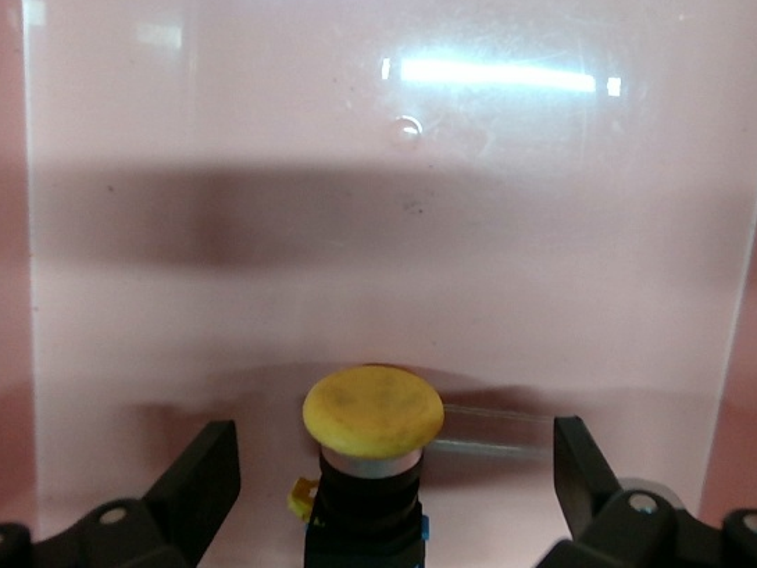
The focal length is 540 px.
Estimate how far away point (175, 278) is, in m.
0.168
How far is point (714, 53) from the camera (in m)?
0.156
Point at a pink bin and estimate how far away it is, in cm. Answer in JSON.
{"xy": [429, 179], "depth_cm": 16.3}
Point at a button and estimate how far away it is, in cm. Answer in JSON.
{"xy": [371, 450], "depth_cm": 14.0}
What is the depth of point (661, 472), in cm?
18.3
